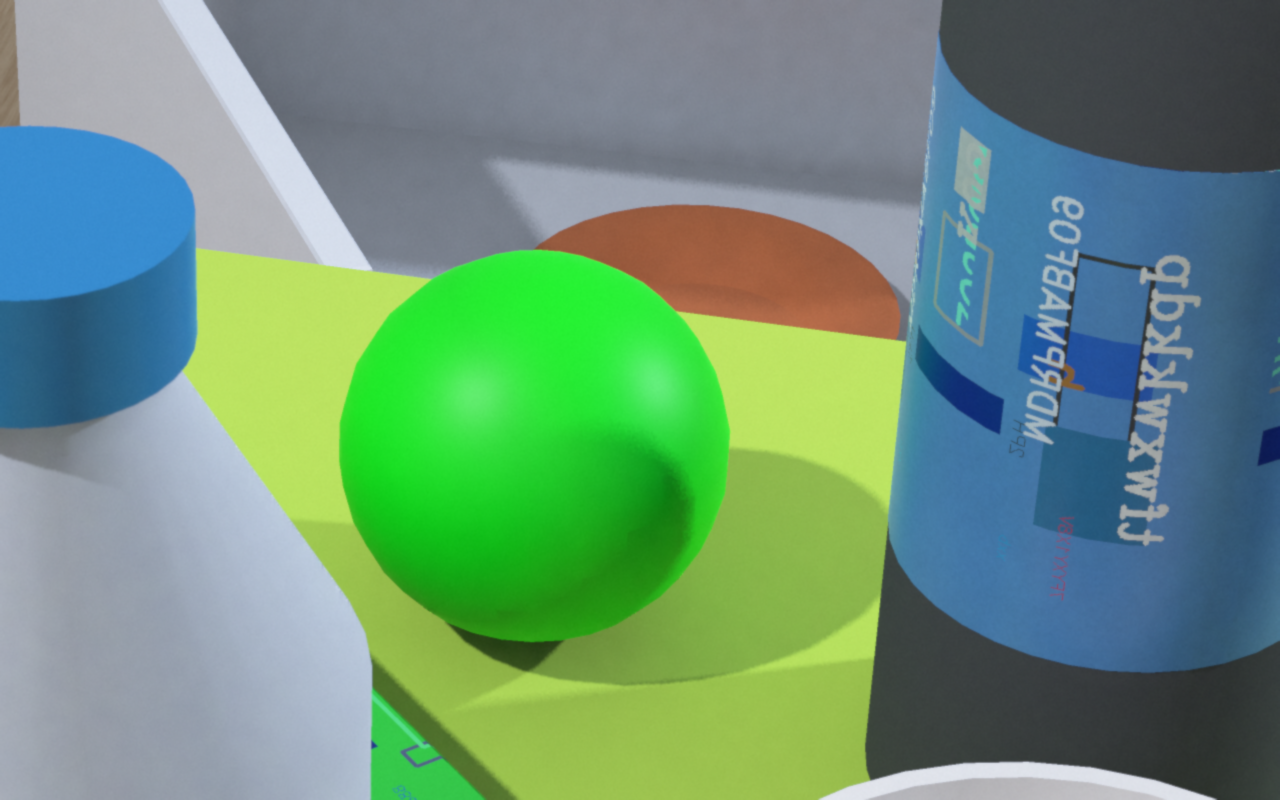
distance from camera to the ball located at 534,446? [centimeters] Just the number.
52.9
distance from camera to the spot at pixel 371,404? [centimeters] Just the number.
54.1
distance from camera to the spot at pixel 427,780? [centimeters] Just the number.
48.8
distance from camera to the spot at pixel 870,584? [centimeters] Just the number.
58.1
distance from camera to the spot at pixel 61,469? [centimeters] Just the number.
33.6
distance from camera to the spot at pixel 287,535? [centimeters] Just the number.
35.9
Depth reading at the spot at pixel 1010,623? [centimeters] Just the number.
50.1
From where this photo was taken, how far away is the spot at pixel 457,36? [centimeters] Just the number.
177.1
